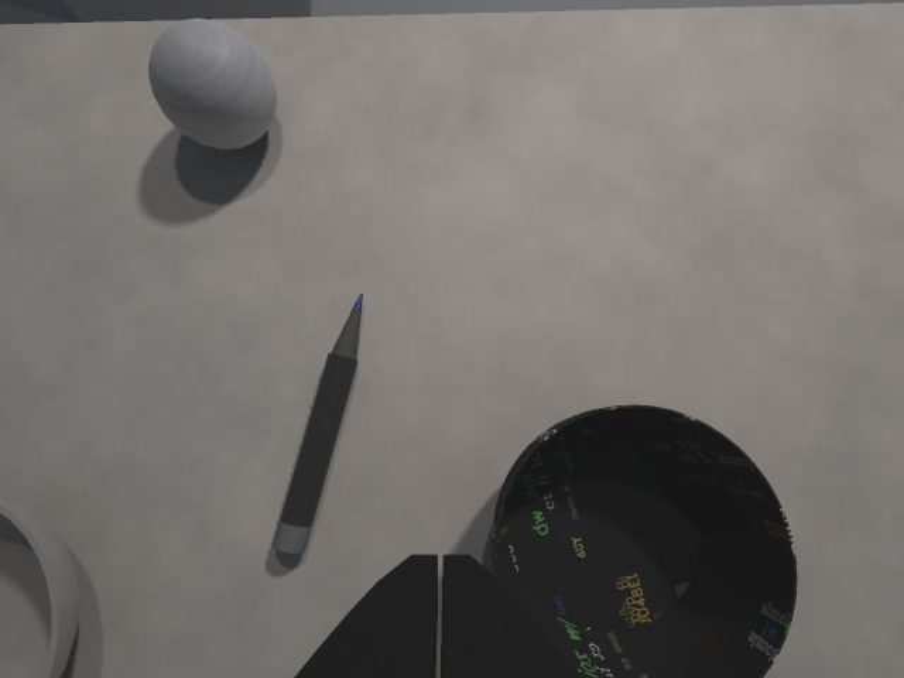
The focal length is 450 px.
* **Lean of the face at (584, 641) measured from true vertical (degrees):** 22
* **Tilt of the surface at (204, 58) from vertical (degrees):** 67
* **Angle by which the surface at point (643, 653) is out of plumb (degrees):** 19
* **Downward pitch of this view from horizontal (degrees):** 80
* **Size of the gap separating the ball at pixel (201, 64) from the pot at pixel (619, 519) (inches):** 9.3
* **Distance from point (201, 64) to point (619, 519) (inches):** 12.9
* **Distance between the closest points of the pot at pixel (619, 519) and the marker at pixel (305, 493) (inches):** 3.7
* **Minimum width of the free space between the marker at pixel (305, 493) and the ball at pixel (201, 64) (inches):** 4.5
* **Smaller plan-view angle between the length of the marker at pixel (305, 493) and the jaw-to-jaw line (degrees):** 77
